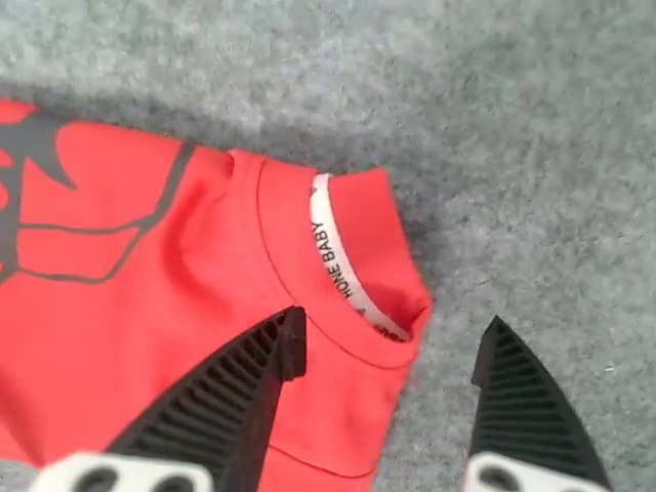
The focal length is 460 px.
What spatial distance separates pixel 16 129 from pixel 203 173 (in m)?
0.062

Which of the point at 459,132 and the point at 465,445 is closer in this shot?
the point at 459,132

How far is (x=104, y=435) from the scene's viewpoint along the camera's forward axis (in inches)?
7.22

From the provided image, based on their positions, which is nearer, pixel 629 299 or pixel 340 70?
pixel 340 70

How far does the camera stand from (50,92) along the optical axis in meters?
0.157

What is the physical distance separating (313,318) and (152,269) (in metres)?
0.059

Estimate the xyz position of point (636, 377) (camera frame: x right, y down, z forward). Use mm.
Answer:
(121, 53, 189)

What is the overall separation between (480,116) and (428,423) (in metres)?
0.126

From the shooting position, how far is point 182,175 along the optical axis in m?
0.150

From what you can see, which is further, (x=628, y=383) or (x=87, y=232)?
(x=628, y=383)

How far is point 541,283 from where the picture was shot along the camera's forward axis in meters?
0.177

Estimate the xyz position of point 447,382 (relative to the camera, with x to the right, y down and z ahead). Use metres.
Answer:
(0.045, 0.056, 0.190)

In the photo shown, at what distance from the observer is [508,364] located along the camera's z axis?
0.104 meters

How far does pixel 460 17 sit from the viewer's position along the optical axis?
0.488 feet

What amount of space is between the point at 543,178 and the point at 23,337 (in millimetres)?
200

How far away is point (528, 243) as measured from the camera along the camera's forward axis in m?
0.172

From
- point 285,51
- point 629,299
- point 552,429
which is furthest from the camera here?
point 629,299

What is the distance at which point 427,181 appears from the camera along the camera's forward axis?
165 mm

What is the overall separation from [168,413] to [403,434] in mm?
136

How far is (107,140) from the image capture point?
14.8cm

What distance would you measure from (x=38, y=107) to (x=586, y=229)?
0.650 ft

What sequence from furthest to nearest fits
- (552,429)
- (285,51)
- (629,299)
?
(629,299), (285,51), (552,429)

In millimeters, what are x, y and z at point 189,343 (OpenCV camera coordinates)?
(-54, 36, 169)
